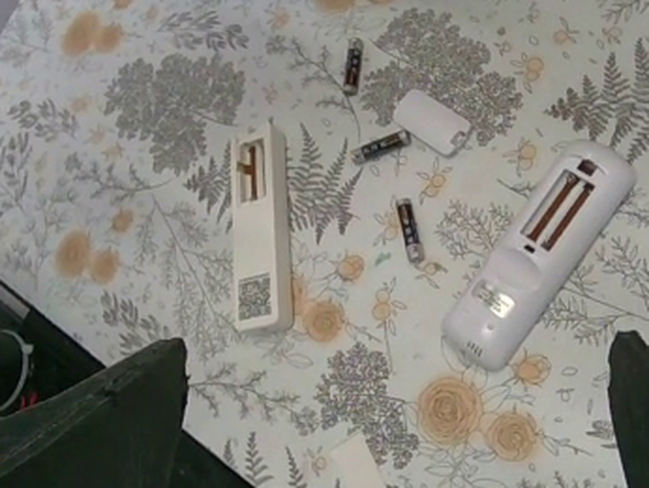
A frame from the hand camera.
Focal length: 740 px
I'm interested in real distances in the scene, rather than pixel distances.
> What's the distance between the spot at pixel x=14, y=169 and the spot at pixel x=27, y=229? Answer in a sentence.
The spot at pixel x=27, y=229 lies at a distance from the spot at pixel x=14, y=169 of about 7.0 cm.
> Let me know whether the spot at pixel x=389, y=12 is farther from the camera than 20 cm.
yep
> What's the range from the camera to the spot at pixel x=524, y=188? Answer in a sentence.
The distance between the lens and the spot at pixel x=524, y=188 is 44.1 cm.
